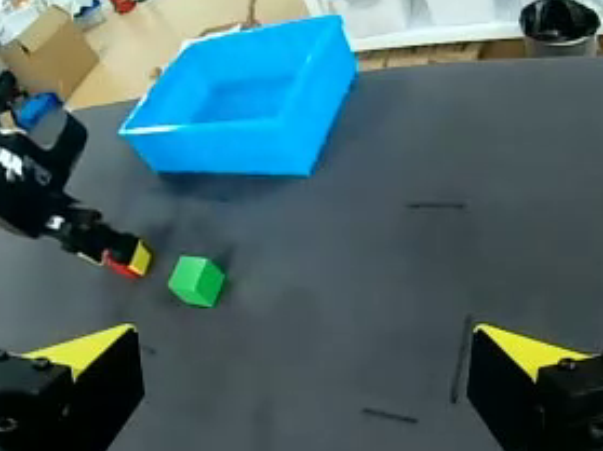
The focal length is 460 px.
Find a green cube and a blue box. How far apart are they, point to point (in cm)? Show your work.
Green cube: at (195, 285), depth ≈ 34.1 cm
Blue box: at (245, 132), depth ≈ 39.0 cm
Gap across the image ≈ 12.8 cm
Depth gap = 39.0 - 34.1 = 4.9 cm
Total distance = √(gap across the image² + depth gap²) = √(12.8² + 4.9²) = 13.7 cm
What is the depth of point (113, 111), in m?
0.704
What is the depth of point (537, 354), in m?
0.085
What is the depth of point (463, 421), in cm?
22.7
